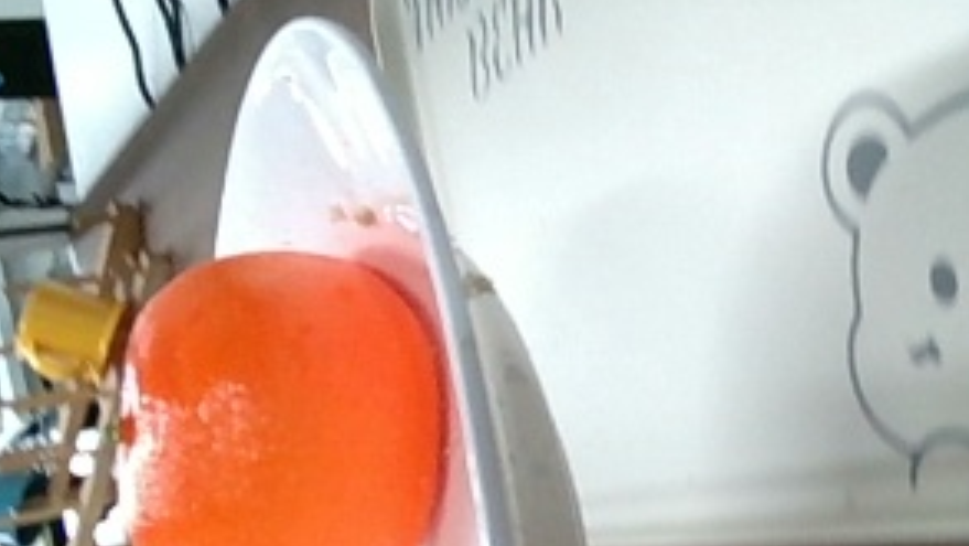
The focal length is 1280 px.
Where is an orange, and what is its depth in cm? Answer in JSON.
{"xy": [282, 368], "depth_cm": 21.6}
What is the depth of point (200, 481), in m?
0.215
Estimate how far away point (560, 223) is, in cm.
46.0
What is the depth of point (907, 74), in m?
0.311
